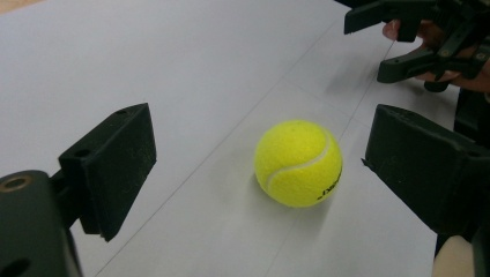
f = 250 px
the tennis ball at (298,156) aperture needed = 62mm.
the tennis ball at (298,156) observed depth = 167mm.
